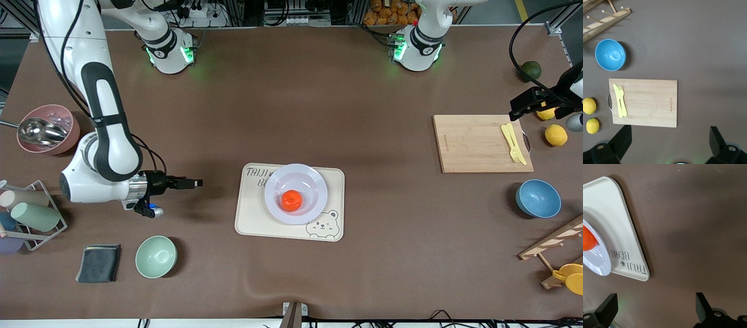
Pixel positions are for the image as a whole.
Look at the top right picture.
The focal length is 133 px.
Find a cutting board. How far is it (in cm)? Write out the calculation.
Position in the image: (651, 102)
Edges: (611, 102), (677, 103)
Size in pixels = √((677 − 611)² + (103 − 102)²) = 66 px
True size ≈ 32.7 cm
Depth = focal length × true size ÷ size in pixels = 133 × 32.7 ÷ 66 = 65.9 cm
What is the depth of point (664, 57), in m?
0.60
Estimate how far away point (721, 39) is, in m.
0.57
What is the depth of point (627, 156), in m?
0.73
